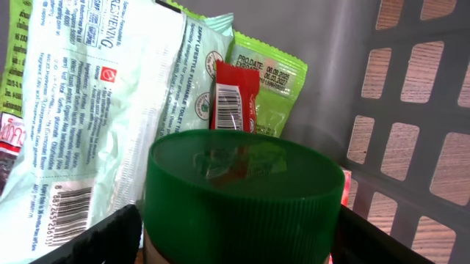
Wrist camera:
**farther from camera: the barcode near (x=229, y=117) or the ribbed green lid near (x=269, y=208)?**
The barcode sits farther back.

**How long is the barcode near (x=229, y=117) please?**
About 0.021m.

